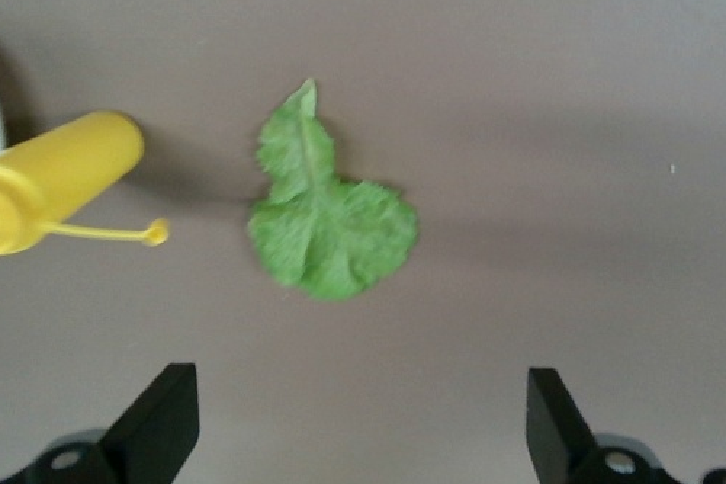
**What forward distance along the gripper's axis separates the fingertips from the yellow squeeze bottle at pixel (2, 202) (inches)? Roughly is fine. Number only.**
4

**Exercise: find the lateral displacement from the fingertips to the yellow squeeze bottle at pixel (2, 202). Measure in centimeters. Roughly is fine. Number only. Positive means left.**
18

